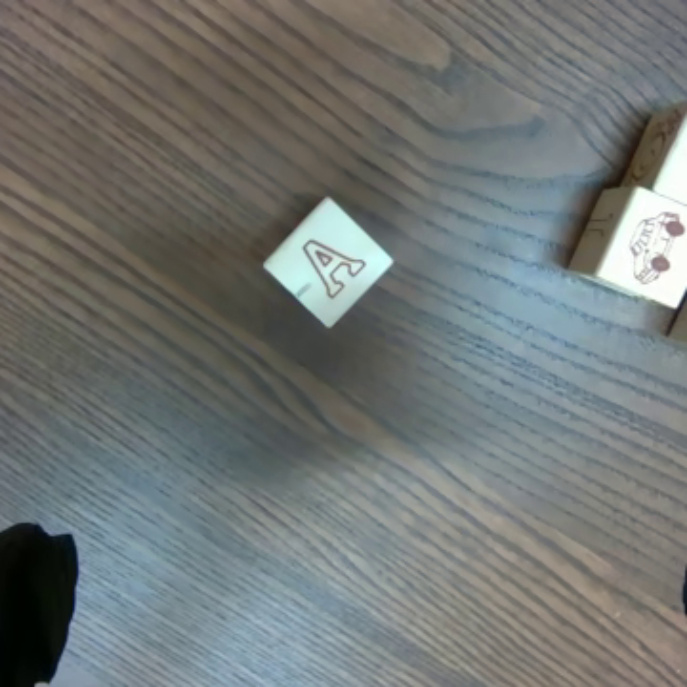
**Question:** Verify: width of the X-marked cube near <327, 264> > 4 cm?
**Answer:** no

